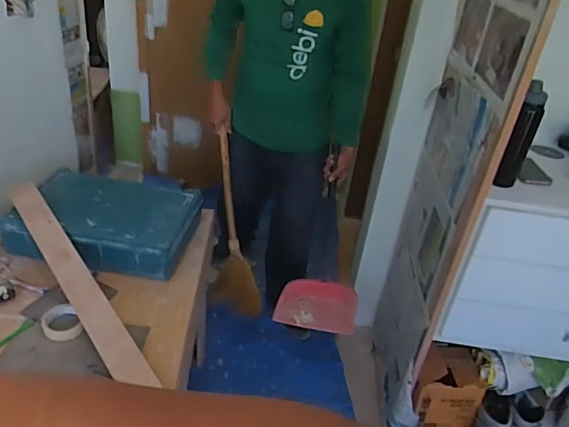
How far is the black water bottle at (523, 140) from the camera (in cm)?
118.9
